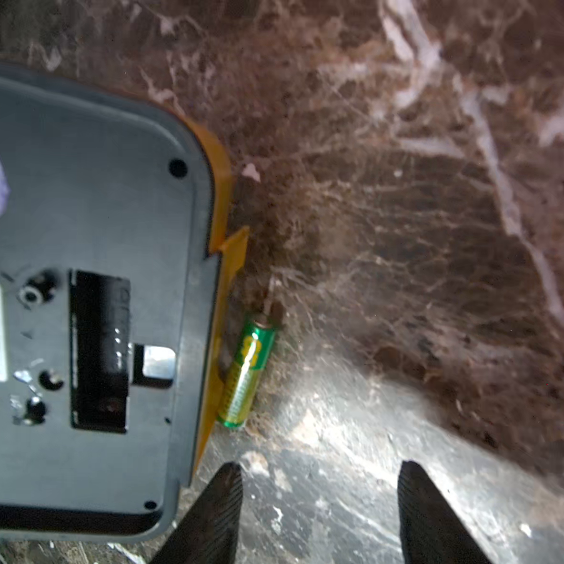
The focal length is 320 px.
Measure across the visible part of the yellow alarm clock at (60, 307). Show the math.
Actual span ≈ 14.1 cm
Opposite edges: (60, 78), (60, 538)
Span in the image = 538 − 78 = 460 px
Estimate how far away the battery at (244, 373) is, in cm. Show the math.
Actual span ≈ 4.4 cm
Opposite edges: (226, 426), (262, 325)
Span in the image = √((262 − 226)² + (426 − 325)²) = 107 px
Depth = focal length × actual span ÷ span in the image = 320 × 4.4 ÷ 107 = 13.2 cm
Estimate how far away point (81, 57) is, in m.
0.170
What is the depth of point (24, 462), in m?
0.109
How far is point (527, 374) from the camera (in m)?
0.095
